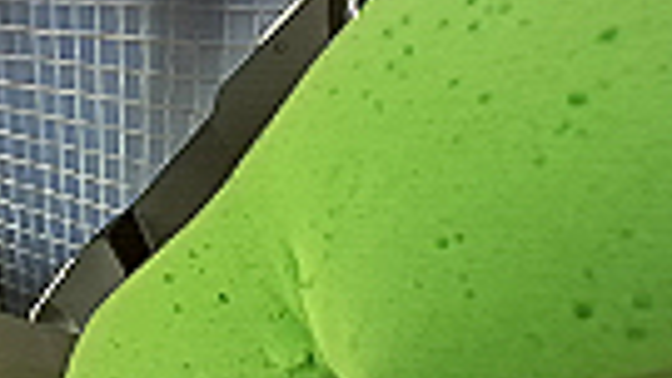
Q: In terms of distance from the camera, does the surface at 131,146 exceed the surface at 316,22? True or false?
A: true
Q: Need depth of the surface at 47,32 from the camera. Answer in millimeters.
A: 763 mm
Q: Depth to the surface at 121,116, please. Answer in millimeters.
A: 740 mm
